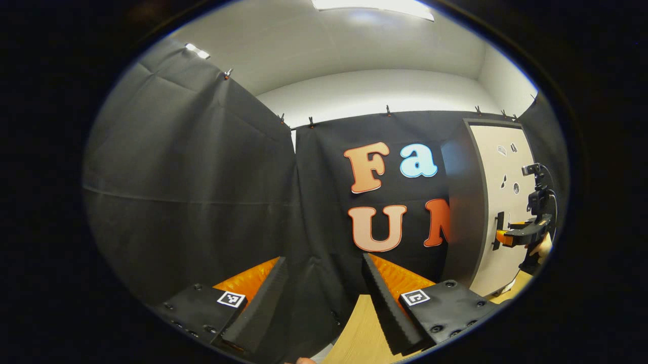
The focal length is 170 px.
Quick sanity check: the white wall @ (374, 91) more than 300 cm out from the camera? Answer yes or no. -> no
Distance of pixel (318, 184) from the lens in centimetres? Reply in plain English. -> From the lens, pixel (318, 184) is about 108.4 cm away.
Work out how far pixel (266, 185) is from the camera's viewpoint. Answer in centimetres. Reply in plain English. -> In camera coordinates, pixel (266, 185) has a depth of 72.1 cm.
What's the depth of pixel (369, 141) in this frame in centimetres? Reply in plain English. -> Seen from the camera, pixel (369, 141) lies at a depth of 102.1 cm.
What's the depth to pixel (210, 104) in centimetres? Reply in plain English. -> From the viewpoint of this photo, pixel (210, 104) is 39.1 cm away.
What's the as-the-crow-flies distance from the white wall @ (374, 91) to pixel (266, 185) in centimetres? Reply in plain English. -> In the real scene, the white wall @ (374, 91) and pixel (266, 185) are separated by 188.0 cm, point to point.
